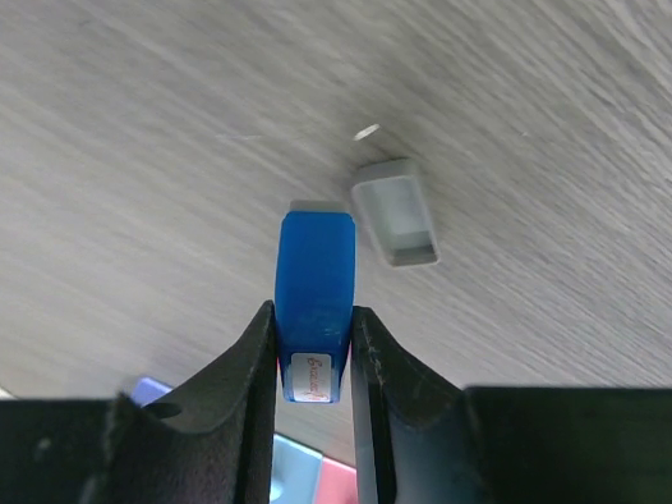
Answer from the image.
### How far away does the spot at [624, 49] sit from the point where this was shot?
Around 12.9 cm.

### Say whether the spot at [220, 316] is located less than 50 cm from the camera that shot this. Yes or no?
Yes

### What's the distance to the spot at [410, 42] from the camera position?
Maybe 13.8 cm.

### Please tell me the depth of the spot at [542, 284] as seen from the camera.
Depth: 20.1 cm.

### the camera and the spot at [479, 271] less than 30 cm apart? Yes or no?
Yes

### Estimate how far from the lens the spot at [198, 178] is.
The camera is 19.2 cm from the spot at [198, 178].

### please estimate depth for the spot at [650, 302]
19.8 cm or so.

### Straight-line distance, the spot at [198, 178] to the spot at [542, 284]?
Estimated: 14.2 cm.

